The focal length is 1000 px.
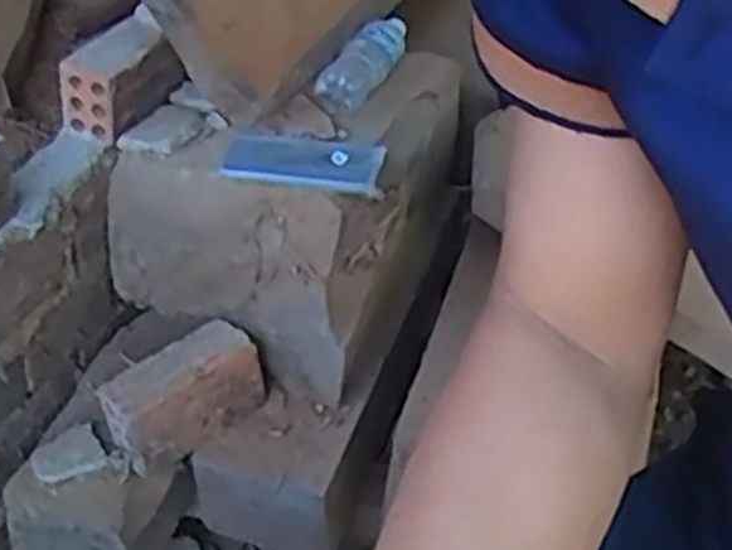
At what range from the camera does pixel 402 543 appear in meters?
0.330

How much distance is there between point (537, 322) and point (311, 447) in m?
0.781

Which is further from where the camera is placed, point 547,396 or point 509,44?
point 547,396

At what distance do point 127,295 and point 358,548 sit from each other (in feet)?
1.386

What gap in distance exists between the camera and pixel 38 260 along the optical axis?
3.423 feet

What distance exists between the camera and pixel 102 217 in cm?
113.8

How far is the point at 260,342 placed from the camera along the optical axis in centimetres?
114.5

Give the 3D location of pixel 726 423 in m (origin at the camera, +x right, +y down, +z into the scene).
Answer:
(0.151, 0.062, 0.424)

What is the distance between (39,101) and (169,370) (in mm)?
1043

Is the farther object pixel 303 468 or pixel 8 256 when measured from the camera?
pixel 303 468

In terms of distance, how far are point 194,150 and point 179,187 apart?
46 mm

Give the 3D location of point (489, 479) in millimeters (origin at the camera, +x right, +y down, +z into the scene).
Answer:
(41, 68, 332)

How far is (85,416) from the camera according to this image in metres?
1.136

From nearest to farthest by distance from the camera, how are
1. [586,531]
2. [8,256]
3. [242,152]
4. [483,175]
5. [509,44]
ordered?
[509,44], [586,531], [8,256], [242,152], [483,175]

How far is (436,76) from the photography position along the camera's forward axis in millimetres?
1265

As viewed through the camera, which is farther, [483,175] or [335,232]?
[483,175]

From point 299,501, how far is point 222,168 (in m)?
0.367

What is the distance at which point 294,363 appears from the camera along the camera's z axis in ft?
3.752

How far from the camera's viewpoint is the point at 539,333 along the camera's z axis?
361 millimetres

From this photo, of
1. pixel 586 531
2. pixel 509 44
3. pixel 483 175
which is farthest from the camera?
pixel 483 175

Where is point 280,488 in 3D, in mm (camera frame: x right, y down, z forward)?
(-93, 232, 1083)

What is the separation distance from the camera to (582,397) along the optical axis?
35.6 centimetres

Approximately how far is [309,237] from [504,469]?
753mm
